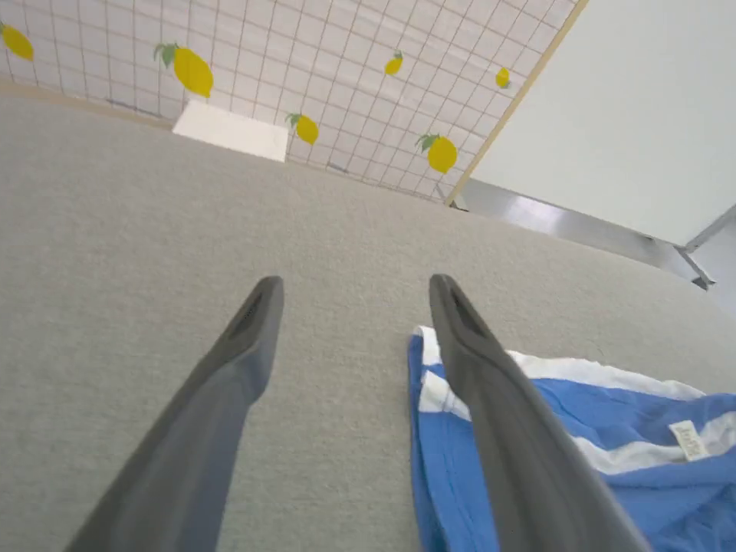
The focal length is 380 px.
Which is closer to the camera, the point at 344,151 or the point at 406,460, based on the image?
the point at 406,460

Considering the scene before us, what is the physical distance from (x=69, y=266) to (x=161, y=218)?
71 mm

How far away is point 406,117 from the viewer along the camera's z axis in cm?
85.8

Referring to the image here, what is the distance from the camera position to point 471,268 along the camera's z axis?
14.91 inches

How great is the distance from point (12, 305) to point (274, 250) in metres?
0.16

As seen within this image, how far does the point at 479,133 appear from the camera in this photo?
90.1 centimetres

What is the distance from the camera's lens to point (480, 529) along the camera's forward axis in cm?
21.0

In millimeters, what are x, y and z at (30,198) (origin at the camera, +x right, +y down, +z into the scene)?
(-238, -55, 243)

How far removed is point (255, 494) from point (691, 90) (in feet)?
4.75

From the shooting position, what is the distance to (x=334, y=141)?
2.909 ft

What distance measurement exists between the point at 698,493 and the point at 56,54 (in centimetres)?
111.6

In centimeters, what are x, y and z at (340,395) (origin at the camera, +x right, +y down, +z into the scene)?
(-1.8, 7.3, 23.4)

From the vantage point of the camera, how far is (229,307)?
0.797 ft

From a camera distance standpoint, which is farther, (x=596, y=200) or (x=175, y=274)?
(x=596, y=200)

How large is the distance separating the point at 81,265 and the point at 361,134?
749 millimetres

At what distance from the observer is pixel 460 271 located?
1.203ft

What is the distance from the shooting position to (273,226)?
0.31m

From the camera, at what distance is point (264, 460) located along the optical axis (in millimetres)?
196

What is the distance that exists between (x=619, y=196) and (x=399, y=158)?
2.899 ft

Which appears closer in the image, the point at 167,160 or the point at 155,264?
the point at 155,264

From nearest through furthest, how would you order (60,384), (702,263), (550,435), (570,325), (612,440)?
(550,435) → (60,384) → (612,440) → (570,325) → (702,263)

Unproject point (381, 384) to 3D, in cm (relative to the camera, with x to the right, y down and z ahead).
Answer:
(0.8, 7.0, 25.1)

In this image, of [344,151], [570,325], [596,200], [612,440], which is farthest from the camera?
[596,200]
